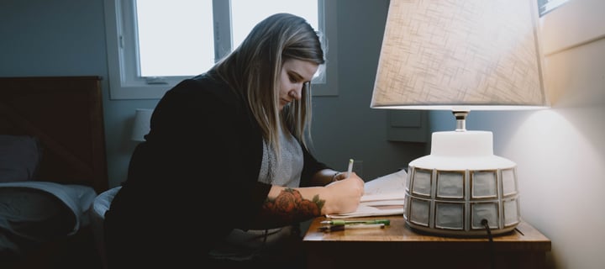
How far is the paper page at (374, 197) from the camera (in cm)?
96.8
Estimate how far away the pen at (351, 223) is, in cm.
73.8
